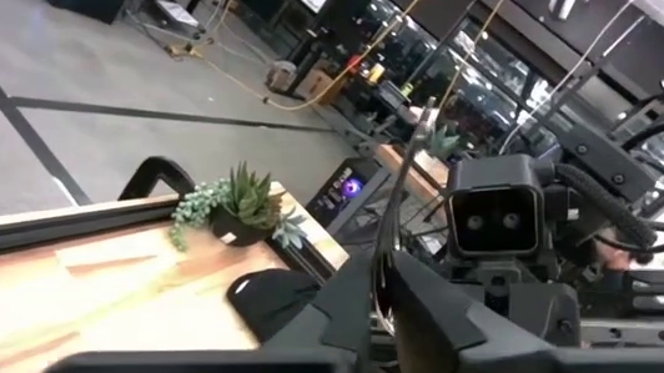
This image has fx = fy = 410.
Depth-wise, pixel (362, 75) exceeds pixel (124, 156) by 1.72 metres.
Pixel (296, 71) is at a depth of 4.25 metres.
Between pixel (204, 5) and pixel (417, 193), the one that comes first in depth is pixel (417, 193).
In the comparison between pixel (522, 13) and pixel (50, 171), the closer to the camera is pixel (50, 171).
